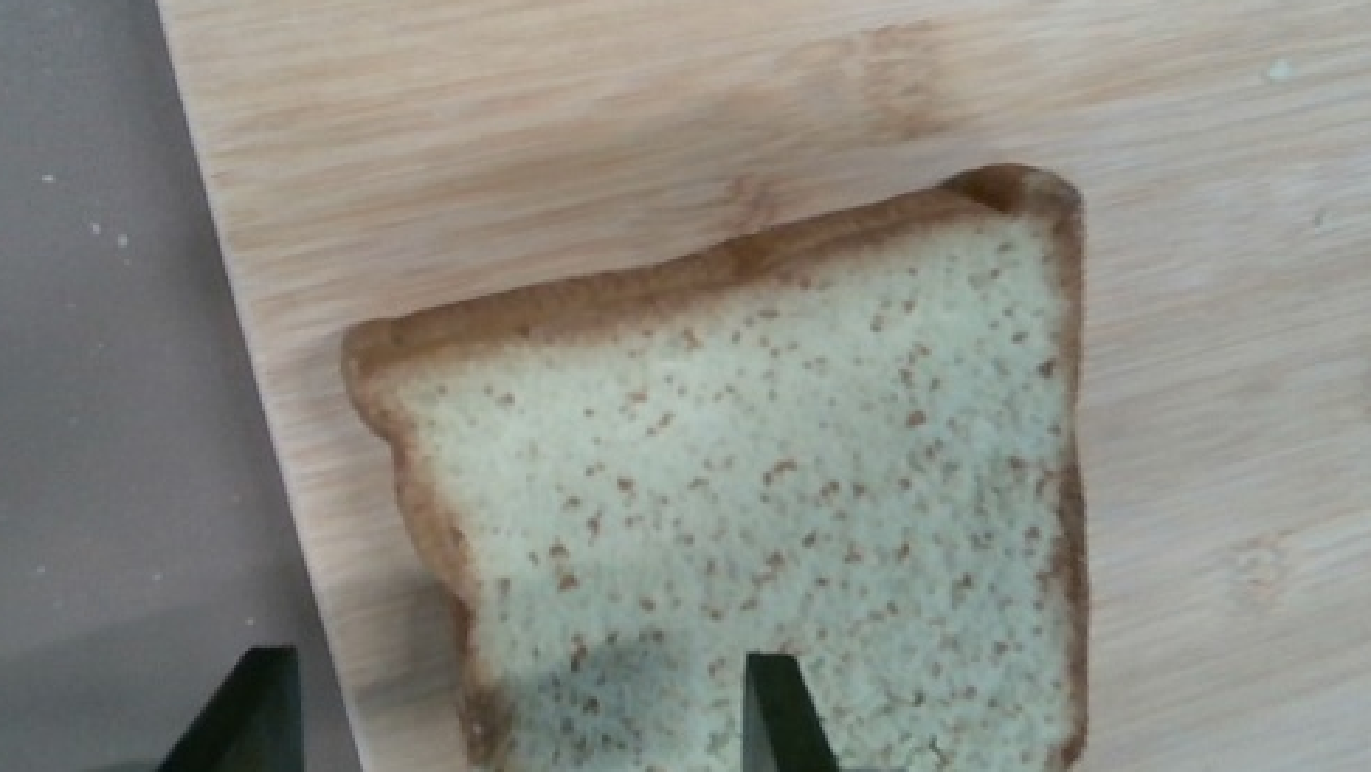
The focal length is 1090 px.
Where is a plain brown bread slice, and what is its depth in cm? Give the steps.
Position in the image: (792, 440)
Edges: (462, 665), (1079, 510)
Size in pixels = sqrt((1079 - 462)^2 + (665 - 510)^2) = 636 px
True size: about 10.6 cm
Distance = focal length * true size / size in pixels = 1090 * 10.6 / 636 = 18.2 cm
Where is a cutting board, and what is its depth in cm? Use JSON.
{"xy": [477, 69], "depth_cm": 16.2}
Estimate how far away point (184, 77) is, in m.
0.154
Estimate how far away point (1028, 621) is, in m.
0.187
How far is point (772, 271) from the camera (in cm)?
16.3
